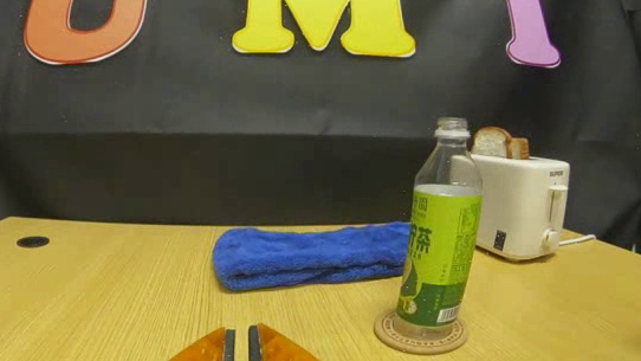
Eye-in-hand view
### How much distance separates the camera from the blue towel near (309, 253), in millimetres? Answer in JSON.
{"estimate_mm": 429}

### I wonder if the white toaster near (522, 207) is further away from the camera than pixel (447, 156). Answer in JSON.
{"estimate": true}

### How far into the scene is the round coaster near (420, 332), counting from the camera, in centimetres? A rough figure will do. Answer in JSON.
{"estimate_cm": 29}

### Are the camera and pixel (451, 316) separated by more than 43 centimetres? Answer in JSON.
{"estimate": false}

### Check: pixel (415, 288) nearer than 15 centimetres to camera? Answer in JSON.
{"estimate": false}

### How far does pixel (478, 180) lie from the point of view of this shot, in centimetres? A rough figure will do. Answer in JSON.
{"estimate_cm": 28}

